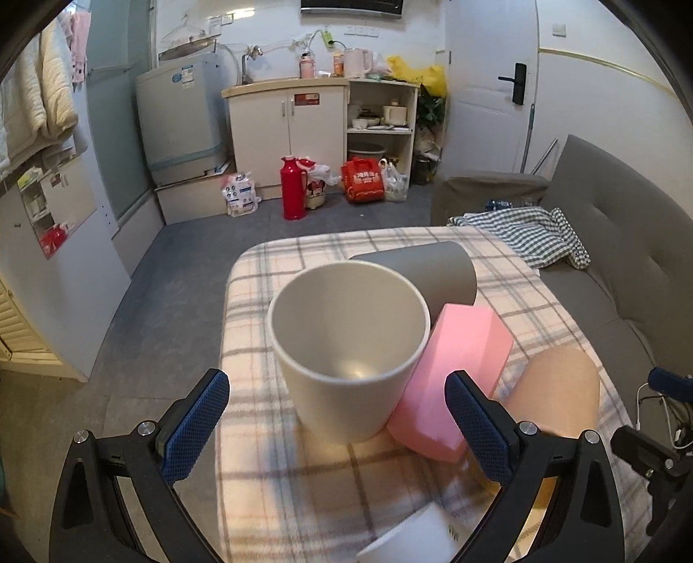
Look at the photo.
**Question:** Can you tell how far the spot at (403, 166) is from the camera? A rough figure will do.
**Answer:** The z-distance from the camera to the spot at (403, 166) is 174cm.

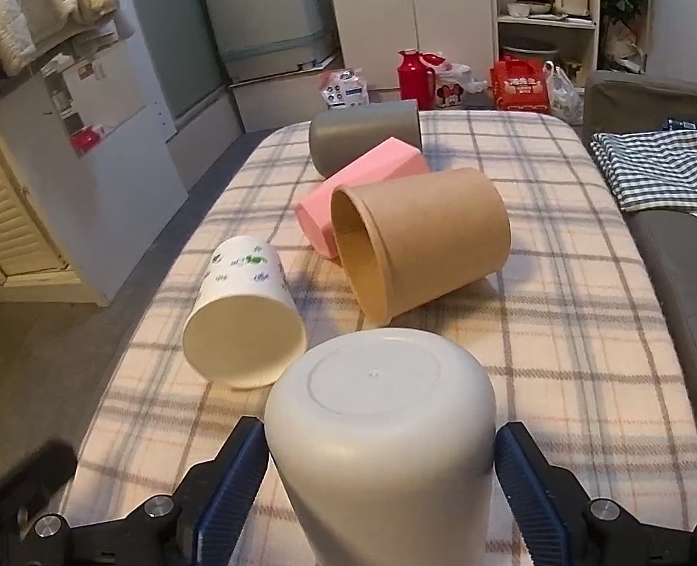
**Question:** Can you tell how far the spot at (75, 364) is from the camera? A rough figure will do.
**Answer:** The z-distance from the camera to the spot at (75, 364) is 103cm.

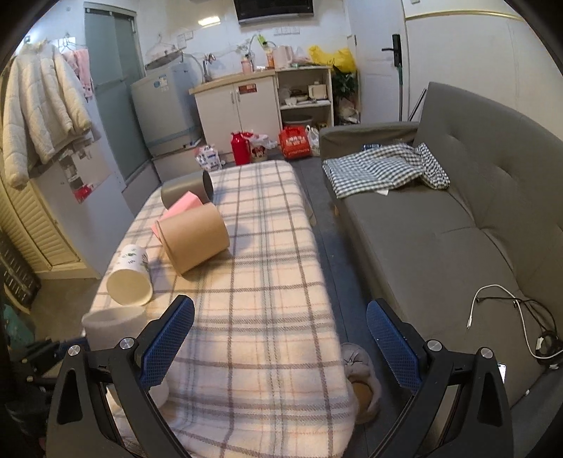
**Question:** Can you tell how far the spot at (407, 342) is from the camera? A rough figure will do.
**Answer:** The z-distance from the camera to the spot at (407, 342) is 7cm.

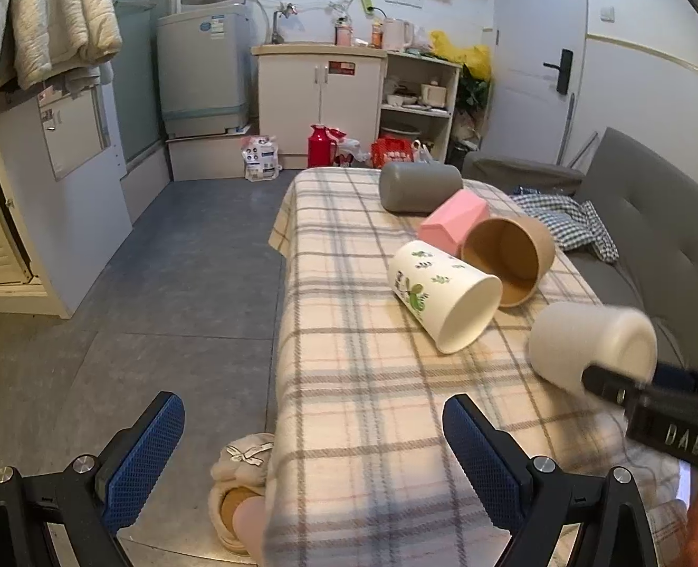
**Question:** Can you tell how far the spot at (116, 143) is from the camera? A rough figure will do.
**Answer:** The z-distance from the camera to the spot at (116, 143) is 107cm.

